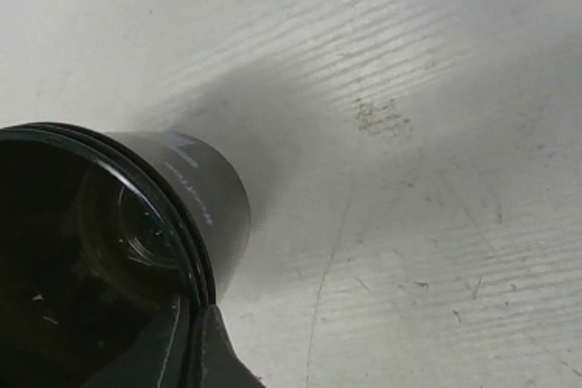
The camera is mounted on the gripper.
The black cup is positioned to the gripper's left.
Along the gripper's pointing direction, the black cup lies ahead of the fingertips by 6 cm.
